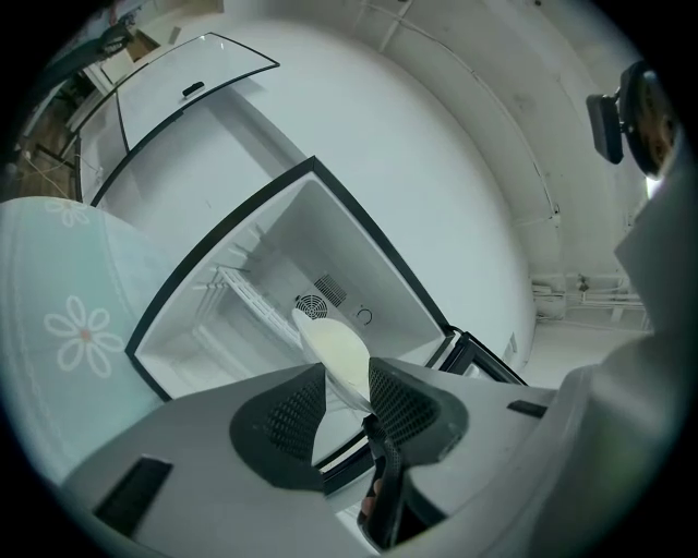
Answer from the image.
Query: Using depth, how far is pixel (440, 207) from pixel (279, 269) (cm)? Just the number.
Result: 98.6
Query: When you look at this photo, can you tell me which of the two, pixel (440, 207) or pixel (279, 269), is positioned farther away from the camera that took it?
Result: pixel (440, 207)
Query: distance camera pixel (450, 291)
(Unit: cm) Just the number.
Result: 92.2
Query: How far is pixel (459, 242) away from pixel (365, 192) (cm)? Just the number.
Result: 69.9
Query: Is pixel (365, 192) or is pixel (223, 231) the farther one from the camera?
Result: pixel (365, 192)
Query: pixel (459, 242) further than 50 cm from cam
Answer yes or no.
Result: yes
Query: Estimate the distance between the camera and pixel (321, 259). (Unit: cm) Just the number.
Result: 41.6
Query: For the log: distance between pixel (450, 291) and pixel (321, 259) (cm)? Just the number.
Result: 87.2
